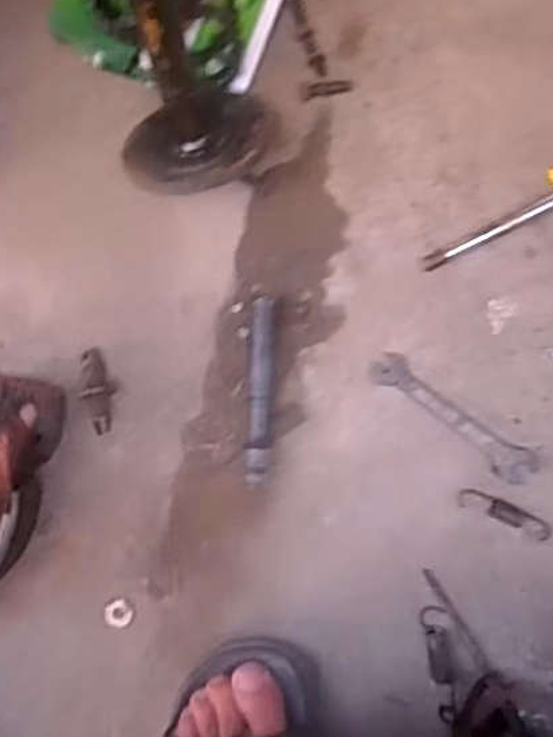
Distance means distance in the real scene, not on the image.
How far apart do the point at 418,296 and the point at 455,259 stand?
0.036 meters

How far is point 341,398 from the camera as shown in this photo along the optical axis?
0.541 m

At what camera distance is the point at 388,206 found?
21.20 inches

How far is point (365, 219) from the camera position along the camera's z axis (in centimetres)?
53.9

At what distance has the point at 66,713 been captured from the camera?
1.809ft

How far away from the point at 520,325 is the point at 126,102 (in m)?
0.317

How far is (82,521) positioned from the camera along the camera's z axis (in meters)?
0.549

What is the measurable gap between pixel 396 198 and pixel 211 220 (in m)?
0.132

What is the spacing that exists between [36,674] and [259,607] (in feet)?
0.576

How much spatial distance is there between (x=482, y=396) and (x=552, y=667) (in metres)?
0.199

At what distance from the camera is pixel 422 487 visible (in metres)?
0.532

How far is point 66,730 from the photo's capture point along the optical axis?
55.1cm

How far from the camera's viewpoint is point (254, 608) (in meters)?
0.546

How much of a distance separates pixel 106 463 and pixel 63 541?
0.219 feet

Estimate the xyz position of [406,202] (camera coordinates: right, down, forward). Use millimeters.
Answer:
(91, -116, 538)

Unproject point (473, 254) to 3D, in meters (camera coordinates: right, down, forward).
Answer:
(0.137, -0.079, 0.536)

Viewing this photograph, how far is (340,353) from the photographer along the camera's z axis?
0.544 metres

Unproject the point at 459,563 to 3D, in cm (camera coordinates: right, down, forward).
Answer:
(12.9, 13.8, 53.1)
